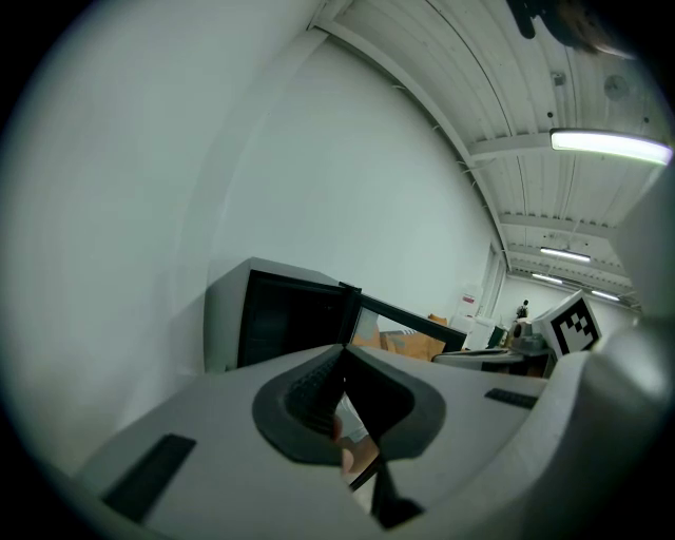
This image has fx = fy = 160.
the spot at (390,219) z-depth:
112.7 centimeters
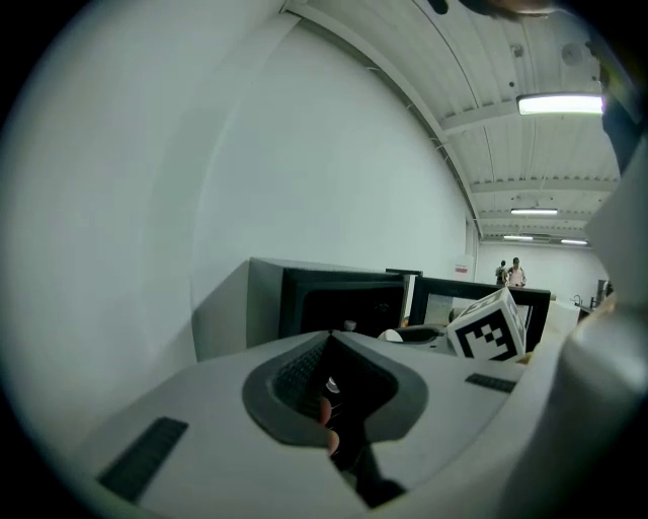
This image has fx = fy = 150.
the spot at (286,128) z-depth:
51.1 centimeters
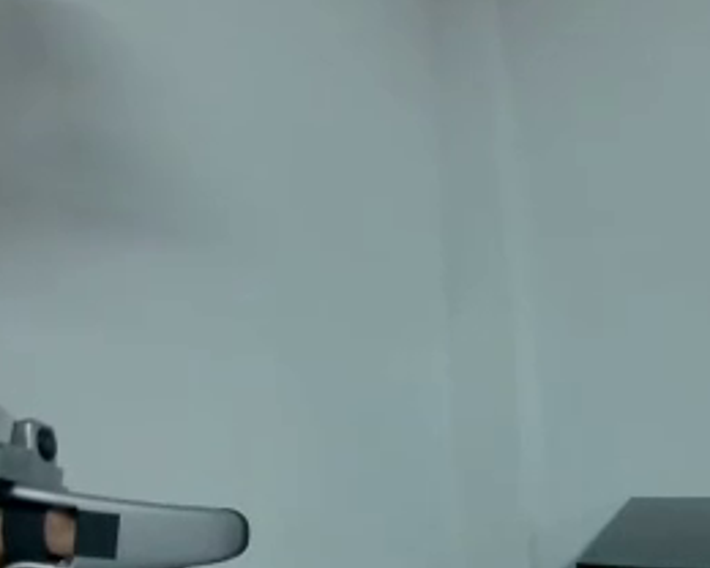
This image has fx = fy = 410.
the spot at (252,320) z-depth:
55.5 centimeters
